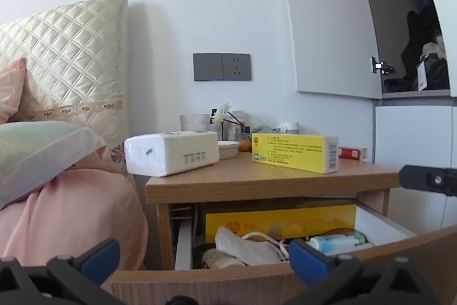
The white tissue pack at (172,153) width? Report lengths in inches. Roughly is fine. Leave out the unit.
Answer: 2
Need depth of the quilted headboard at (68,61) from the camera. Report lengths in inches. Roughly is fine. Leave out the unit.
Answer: 22
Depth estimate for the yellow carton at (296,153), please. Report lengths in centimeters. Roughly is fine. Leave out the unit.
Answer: 39
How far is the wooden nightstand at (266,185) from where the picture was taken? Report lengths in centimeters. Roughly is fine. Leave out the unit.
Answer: 33
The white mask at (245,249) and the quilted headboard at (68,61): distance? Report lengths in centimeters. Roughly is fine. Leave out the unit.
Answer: 61
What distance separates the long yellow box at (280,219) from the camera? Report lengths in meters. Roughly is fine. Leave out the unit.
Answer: 0.39
